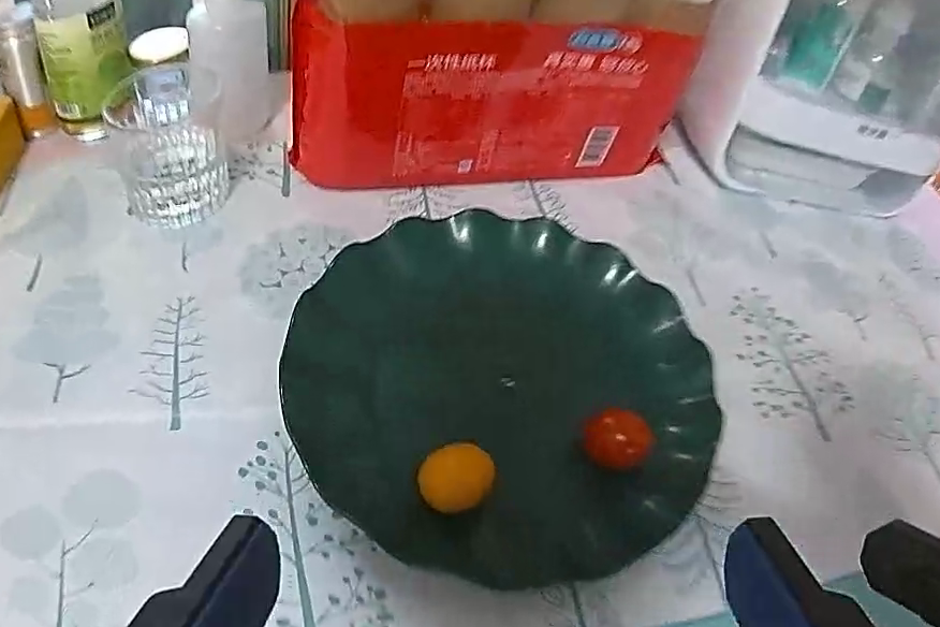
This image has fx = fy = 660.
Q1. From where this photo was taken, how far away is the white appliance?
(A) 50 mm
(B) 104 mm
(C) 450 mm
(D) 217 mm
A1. (C)

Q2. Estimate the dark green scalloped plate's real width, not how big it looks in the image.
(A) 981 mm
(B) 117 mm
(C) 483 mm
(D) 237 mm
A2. (D)

